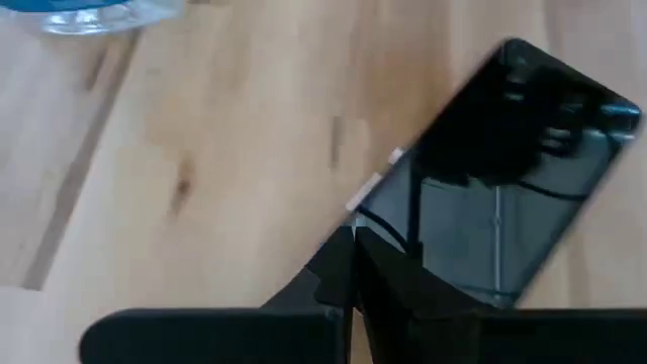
From the lens, the spot at x=549, y=285 is about 12.8 centimetres away.
The spot at x=27, y=267 and the spot at x=45, y=212 are 2.5 centimetres apart.
The camera sees the spot at x=45, y=212 at a depth of 15.4 centimetres.
